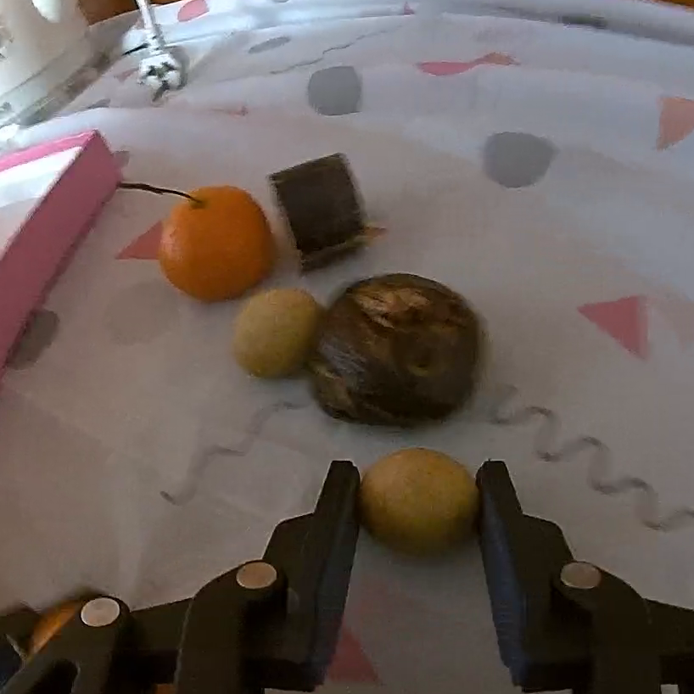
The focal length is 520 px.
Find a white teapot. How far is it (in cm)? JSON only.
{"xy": [10, 41], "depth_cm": 27.8}
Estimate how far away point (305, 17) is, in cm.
33.0
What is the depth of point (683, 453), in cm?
12.5
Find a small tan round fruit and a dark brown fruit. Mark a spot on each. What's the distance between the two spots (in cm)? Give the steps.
Small tan round fruit: pixel (420, 505), depth ~ 10.5 cm
Dark brown fruit: pixel (396, 344), depth ~ 12.9 cm
Gap in the image plane ~ 3.4 cm
Depth gap = 12.9 - 10.5 = 2.4 cm
Straight-line distance = sqrt(gap in the image plane**2 + depth gap**2) = sqrt(3.4**2 + 2.4**2) = 4.2 cm
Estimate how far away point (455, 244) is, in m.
0.179
